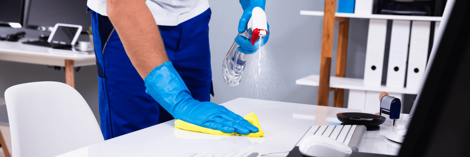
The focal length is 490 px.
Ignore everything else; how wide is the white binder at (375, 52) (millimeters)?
83 mm
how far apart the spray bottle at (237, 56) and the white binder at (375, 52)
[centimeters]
89.8 cm
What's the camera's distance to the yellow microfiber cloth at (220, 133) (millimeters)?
1184 mm
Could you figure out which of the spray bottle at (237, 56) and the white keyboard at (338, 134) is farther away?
the spray bottle
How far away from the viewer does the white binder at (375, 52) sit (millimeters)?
2275 mm
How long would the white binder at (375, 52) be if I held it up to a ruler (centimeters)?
30.6 cm
